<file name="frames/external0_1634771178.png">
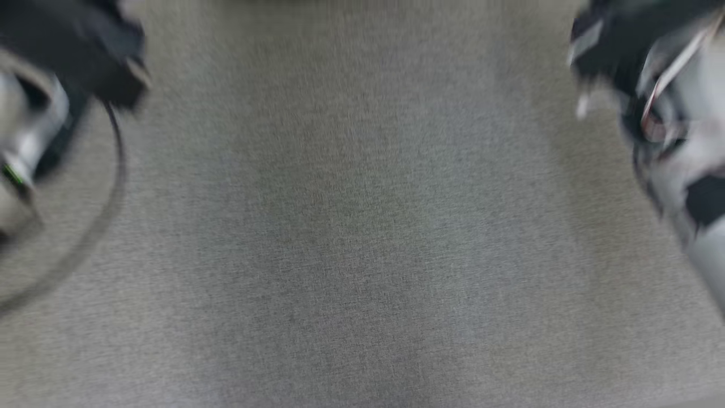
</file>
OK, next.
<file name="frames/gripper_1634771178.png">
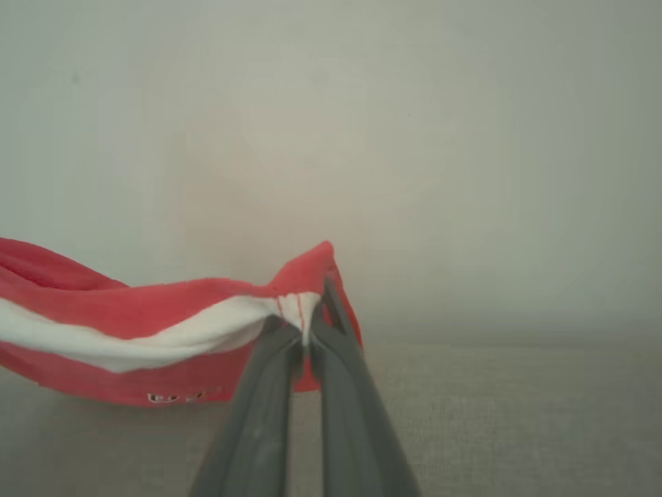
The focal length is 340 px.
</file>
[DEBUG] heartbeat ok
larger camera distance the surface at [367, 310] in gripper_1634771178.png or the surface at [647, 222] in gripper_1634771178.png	the surface at [367, 310] in gripper_1634771178.png
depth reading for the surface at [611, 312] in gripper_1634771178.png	35.4 cm
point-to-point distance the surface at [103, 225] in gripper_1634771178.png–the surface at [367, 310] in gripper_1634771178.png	40.2 cm
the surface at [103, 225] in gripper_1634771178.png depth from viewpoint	48.5 cm
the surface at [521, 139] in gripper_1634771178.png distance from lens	30.9 cm
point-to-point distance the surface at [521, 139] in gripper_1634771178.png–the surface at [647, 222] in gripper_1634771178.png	14.1 cm
